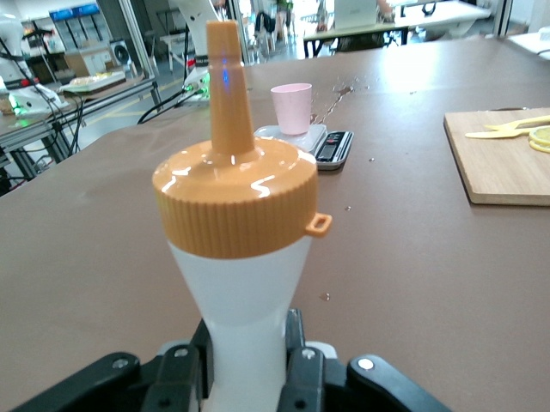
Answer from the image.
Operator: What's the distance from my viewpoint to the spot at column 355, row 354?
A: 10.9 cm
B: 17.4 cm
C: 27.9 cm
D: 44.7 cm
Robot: C
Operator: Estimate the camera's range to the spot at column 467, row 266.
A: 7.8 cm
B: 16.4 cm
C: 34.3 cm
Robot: C
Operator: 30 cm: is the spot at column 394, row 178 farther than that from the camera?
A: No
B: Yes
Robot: B
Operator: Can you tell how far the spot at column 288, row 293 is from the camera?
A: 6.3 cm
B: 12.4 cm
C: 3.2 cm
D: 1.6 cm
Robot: B
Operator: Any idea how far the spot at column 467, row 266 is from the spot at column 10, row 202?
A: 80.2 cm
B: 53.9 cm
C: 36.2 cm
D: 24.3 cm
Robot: A
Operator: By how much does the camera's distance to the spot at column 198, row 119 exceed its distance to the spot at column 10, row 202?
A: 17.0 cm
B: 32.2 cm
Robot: B
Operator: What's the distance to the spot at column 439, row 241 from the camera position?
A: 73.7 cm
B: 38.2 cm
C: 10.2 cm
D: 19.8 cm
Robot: B
